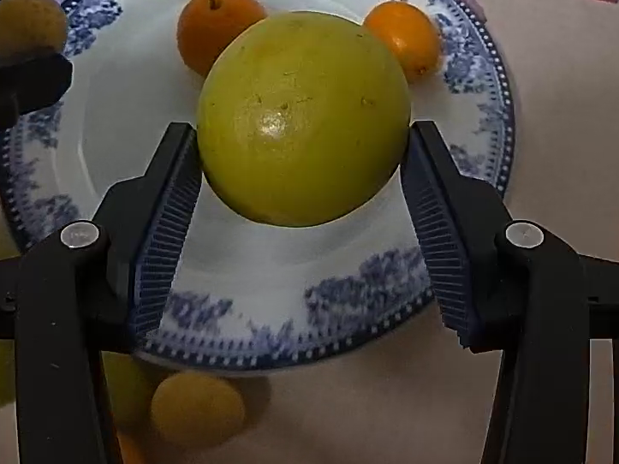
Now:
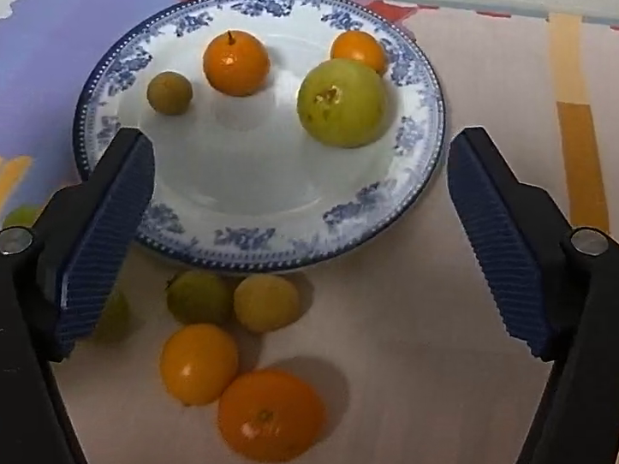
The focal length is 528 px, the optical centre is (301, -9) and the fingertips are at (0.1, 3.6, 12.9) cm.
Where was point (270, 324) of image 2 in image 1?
[200, 441]
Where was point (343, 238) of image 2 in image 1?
[327, 335]
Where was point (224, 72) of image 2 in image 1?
[204, 47]
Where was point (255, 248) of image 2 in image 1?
[198, 328]
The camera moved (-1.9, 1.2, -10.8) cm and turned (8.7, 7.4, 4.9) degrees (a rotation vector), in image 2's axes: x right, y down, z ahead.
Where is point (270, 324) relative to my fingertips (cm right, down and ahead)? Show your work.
In image 1: (200, 441)
Lens distortion: too large to triangulate
Estimated depth ~ 19.7 cm
Right of the camera ~ -1.3 cm
Down from the camera ~ 14.5 cm
Offset = (right, down, depth) - fingertips = (-1.3, 14.5, 19.7) - (0.1, 3.6, 12.9) = (-1.4, 10.9, 6.8) cm
Between the fingers? no
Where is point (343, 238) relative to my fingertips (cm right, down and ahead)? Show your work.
In image 1: (327, 335)
Lens distortion: too large to triangulate
Estimated depth ~ 23.3 cm
Right of the camera ~ 2.0 cm
Down from the camera ~ 11.8 cm
Offset = (right, down, depth) - fingertips = (2.0, 11.8, 23.3) - (0.1, 3.6, 12.9) = (1.9, 8.2, 10.4) cm
Between the fingers? no
